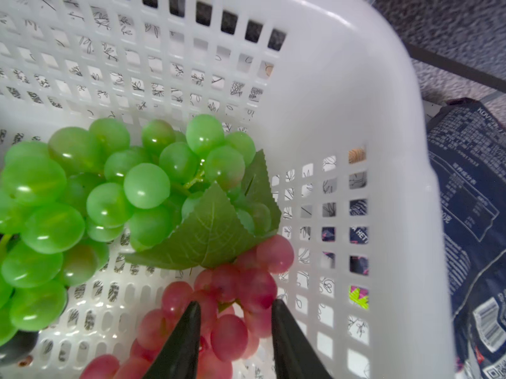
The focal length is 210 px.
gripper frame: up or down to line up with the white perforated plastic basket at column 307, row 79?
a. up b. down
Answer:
a. up
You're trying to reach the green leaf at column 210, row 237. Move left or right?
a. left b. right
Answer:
a. left
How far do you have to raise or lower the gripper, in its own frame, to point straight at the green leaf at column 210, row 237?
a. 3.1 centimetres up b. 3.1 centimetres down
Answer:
a. 3.1 centimetres up
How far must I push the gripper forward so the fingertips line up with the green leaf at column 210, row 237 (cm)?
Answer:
1.0 centimetres.
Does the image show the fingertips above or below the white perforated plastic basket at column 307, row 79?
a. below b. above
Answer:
a. below
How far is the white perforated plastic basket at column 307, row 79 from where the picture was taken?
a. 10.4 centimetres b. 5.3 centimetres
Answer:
a. 10.4 centimetres
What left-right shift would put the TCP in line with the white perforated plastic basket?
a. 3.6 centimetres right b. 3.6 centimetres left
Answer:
a. 3.6 centimetres right
